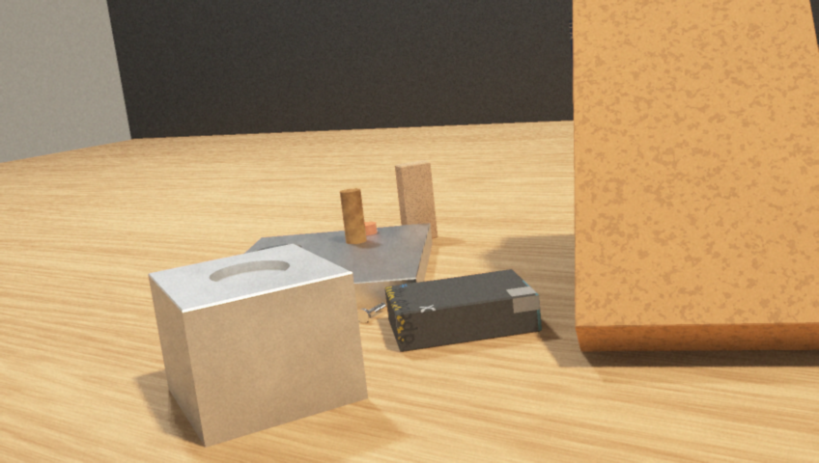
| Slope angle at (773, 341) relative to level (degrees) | 41 |
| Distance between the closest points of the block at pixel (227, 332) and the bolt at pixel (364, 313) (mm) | 41 |
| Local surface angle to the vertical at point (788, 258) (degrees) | 41 |
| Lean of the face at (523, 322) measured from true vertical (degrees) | 0 |
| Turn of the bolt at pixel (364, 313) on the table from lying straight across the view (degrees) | 57 |
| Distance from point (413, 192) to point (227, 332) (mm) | 291 |
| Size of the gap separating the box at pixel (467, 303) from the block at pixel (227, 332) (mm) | 32 |
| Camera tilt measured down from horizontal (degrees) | 12 |
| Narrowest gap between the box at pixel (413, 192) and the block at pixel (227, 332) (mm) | 202 |
